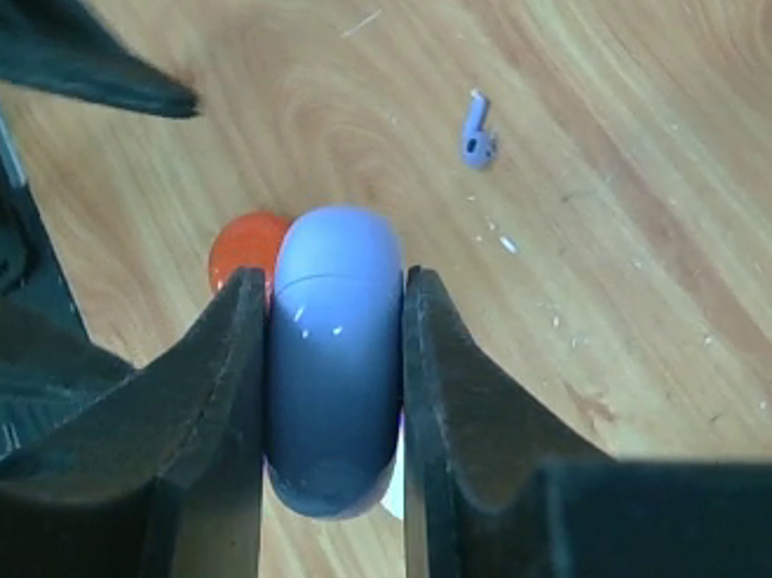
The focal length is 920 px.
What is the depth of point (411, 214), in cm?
41.0
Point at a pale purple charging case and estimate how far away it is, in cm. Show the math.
Location: (336, 278)
Edges: (330, 518), (337, 208)
Size in the image = sqrt((337 - 330)^2 + (518 - 208)^2) = 310 px
Actual size ≈ 4.6 cm
Distance = focal length * actual size / size in the image = 920 * 4.6 / 310 = 13.7 cm
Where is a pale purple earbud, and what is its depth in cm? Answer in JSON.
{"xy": [477, 144], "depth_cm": 39.5}
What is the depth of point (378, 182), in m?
0.421
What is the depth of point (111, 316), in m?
0.473
